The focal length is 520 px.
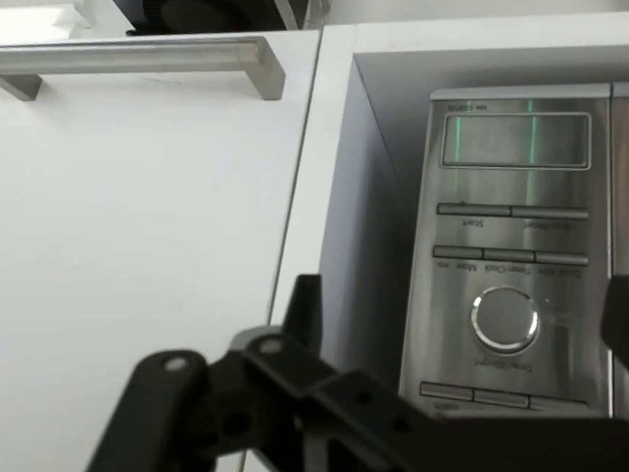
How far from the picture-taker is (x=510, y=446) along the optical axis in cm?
8.4

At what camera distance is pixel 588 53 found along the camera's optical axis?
0.243 meters

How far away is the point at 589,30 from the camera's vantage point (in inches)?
9.55

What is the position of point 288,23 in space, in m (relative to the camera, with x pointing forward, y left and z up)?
(0.555, 0.026, 0.223)

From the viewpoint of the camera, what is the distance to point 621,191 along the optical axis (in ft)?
0.751

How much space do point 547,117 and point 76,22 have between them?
882 millimetres

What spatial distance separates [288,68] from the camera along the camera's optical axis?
0.287 m

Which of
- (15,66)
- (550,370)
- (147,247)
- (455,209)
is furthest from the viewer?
(15,66)

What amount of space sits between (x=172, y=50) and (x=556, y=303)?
221 mm

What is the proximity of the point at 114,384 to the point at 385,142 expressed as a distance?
0.216 metres

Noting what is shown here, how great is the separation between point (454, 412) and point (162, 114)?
8.58 inches

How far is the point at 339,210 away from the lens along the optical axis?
27.4 centimetres

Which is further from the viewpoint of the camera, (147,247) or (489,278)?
(147,247)

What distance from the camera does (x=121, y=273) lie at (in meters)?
0.273

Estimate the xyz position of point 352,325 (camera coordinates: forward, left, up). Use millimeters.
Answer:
(305, -23, -52)

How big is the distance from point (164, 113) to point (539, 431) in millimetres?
264

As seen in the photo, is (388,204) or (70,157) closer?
(70,157)

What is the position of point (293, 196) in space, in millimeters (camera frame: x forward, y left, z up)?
(264, 10, 20)

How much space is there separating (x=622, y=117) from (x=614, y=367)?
4.63 inches

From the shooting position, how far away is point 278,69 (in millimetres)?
276

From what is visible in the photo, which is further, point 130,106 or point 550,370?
point 130,106

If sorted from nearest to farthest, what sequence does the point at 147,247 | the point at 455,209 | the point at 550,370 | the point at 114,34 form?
the point at 550,370, the point at 455,209, the point at 147,247, the point at 114,34

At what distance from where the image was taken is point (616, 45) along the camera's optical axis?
9.33 inches
